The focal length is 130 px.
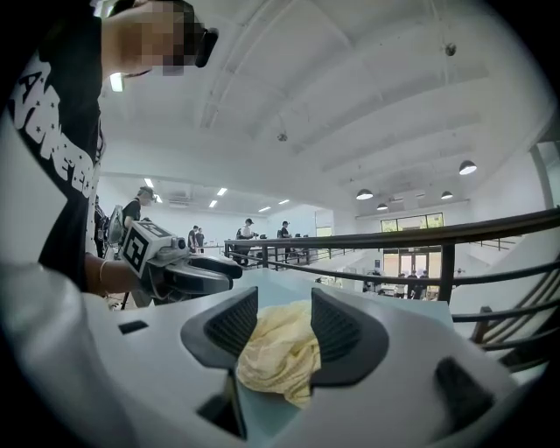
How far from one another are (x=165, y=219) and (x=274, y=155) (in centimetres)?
615.2

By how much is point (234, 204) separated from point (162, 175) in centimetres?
448.0

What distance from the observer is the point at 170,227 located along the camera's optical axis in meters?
5.536

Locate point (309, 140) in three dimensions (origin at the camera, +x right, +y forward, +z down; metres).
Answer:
(0.828, 3.637, -2.630)

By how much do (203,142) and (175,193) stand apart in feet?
16.076

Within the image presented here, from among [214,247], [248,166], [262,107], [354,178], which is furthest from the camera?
[214,247]

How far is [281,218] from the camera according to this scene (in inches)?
254.75

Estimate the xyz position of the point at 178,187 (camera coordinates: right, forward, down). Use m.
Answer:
(-5.056, 5.334, -1.846)

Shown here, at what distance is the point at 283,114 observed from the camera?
8.272ft

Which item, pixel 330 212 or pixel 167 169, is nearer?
pixel 167 169

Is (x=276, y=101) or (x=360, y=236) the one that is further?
(x=276, y=101)

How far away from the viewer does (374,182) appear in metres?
5.404

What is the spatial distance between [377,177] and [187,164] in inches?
268.48

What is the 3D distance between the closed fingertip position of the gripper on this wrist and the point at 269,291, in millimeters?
665

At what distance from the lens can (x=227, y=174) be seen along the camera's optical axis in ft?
9.614

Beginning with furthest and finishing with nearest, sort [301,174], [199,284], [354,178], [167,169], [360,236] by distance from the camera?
[354,178], [301,174], [167,169], [360,236], [199,284]

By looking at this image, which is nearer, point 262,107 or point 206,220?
point 262,107

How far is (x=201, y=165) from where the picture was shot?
8.294 ft

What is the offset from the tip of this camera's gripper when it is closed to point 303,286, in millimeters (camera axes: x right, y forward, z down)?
(128, 620, 301)

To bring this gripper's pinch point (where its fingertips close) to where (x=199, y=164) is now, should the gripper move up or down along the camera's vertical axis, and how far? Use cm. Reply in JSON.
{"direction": "up", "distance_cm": 139.4}

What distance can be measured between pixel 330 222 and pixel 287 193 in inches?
111.68

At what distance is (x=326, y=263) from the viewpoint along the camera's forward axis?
17.970ft

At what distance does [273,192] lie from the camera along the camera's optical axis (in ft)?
12.457

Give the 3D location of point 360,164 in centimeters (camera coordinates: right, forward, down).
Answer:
(304.9, 451.6, -239.1)

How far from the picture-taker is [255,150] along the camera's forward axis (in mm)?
3413

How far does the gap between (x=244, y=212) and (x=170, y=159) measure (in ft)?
15.046

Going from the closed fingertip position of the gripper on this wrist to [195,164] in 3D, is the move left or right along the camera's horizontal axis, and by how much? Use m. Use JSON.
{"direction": "left", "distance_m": 1.882}
